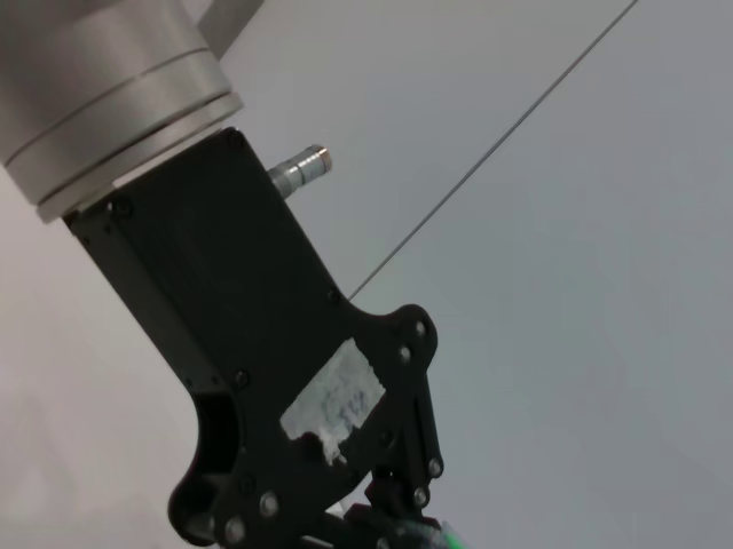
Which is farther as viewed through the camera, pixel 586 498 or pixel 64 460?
pixel 586 498

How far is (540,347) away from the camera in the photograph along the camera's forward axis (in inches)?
17.90

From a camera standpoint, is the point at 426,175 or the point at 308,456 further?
the point at 426,175

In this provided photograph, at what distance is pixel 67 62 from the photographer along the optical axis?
12.9 cm

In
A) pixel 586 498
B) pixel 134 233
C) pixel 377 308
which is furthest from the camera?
pixel 377 308

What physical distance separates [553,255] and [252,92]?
0.367 metres

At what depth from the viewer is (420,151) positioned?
1.804 feet

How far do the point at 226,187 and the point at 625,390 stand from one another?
1.092 feet

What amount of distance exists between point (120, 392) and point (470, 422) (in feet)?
0.725

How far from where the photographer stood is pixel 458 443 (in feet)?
1.515

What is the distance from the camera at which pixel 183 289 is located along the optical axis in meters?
0.142

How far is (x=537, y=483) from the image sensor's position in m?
0.424

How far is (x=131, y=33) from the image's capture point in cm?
13.3

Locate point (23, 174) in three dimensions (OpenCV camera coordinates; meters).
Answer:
(-0.068, -0.020, 0.136)

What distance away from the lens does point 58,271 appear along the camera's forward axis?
0.397 m

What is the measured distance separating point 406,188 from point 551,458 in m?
0.233

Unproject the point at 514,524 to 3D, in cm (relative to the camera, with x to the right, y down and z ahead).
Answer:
(8.5, 15.1, 42.4)

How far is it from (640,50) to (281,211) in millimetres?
416

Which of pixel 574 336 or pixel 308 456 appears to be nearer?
pixel 308 456

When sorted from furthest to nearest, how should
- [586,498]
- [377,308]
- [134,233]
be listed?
[377,308]
[586,498]
[134,233]

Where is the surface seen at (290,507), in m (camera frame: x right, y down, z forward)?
(-0.018, 0.050, 0.150)

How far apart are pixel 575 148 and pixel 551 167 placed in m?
0.021

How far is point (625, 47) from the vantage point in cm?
49.8
